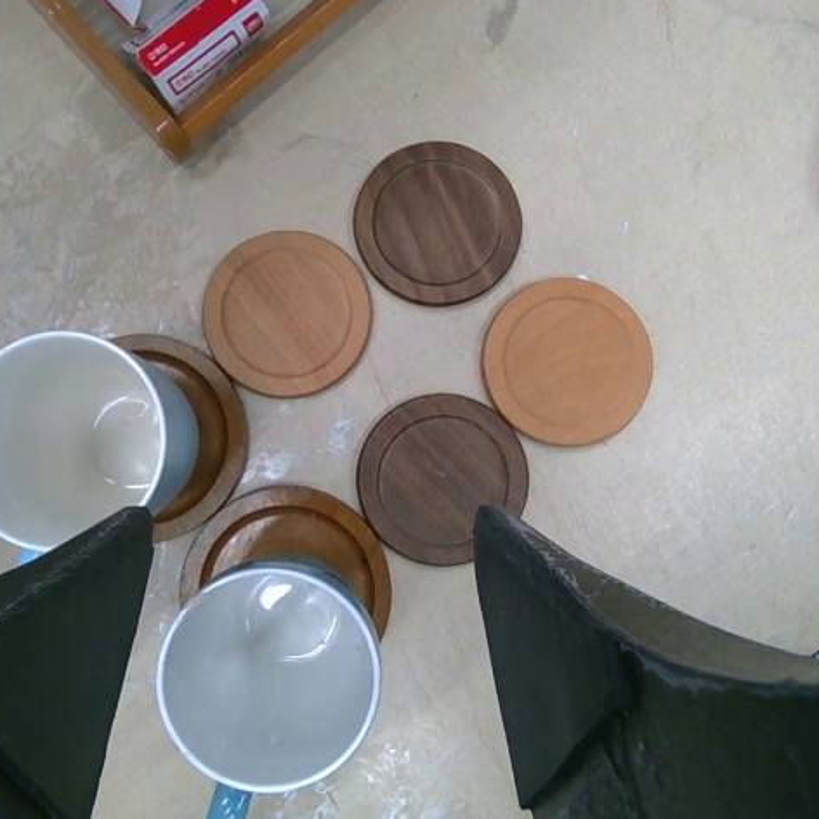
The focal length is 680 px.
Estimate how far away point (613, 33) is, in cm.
37.3
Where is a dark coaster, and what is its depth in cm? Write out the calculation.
Position in the image: (438, 212)
Edge pixels: (354, 223), (521, 223)
Apparent span = 521 - 354 = 167 px
True span ~ 9.0 cm
Depth = focal length * true span / apparent span = 680 * 9.0 / 167 = 36.6 cm
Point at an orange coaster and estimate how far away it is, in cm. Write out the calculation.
Position in the image: (288, 299)
Edge pixels: (203, 314), (370, 314)
Apparent span = 370 - 203 = 167 px
True span ~ 8.9 cm
Depth = focal length * true span / apparent span = 680 * 8.9 / 167 = 36.2 cm
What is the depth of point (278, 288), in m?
0.360
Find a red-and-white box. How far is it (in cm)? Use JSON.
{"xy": [191, 42], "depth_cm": 33.4}
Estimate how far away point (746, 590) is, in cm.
35.6
